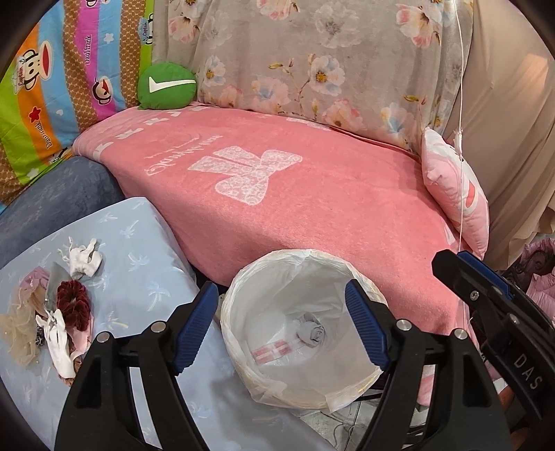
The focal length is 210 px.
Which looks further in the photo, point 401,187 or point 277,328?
point 401,187

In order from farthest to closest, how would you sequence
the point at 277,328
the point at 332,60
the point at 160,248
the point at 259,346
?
the point at 332,60
the point at 277,328
the point at 259,346
the point at 160,248

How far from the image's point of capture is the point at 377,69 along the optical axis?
586 mm

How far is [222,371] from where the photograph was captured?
217 millimetres

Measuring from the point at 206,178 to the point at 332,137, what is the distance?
52.7cm

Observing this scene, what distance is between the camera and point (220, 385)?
0.665 ft

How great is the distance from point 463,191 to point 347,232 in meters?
0.402

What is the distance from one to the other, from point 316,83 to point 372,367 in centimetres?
92.9

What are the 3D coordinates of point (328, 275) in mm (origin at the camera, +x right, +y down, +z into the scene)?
(81, 86, 363)

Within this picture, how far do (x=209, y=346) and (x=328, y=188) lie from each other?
406mm

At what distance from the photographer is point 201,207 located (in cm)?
40.0

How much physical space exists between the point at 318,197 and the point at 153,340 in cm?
42.7

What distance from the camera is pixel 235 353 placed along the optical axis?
224mm

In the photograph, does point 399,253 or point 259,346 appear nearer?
point 399,253

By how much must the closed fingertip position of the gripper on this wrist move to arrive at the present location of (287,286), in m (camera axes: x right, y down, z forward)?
(0.009, 0.079, 0.265)

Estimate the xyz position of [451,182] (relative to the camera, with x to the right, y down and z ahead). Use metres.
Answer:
(0.450, -0.119, 0.430)

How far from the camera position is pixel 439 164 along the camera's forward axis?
0.450 m

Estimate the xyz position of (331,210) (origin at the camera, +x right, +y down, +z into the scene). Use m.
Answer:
(0.100, -0.035, 0.429)

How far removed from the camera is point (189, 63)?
0.854 m

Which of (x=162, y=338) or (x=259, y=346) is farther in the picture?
(x=259, y=346)

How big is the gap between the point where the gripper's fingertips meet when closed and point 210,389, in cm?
19.9

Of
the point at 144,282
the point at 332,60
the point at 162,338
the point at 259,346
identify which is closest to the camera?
the point at 162,338

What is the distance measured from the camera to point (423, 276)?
33.1cm

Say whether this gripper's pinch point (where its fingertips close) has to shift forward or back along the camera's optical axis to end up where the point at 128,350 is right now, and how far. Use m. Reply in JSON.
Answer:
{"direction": "back", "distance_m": 0.072}

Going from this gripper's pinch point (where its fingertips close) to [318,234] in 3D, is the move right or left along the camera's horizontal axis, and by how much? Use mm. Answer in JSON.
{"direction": "right", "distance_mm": 65}

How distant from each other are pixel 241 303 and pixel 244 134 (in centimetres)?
55.4

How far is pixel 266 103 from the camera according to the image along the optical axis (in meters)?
0.882
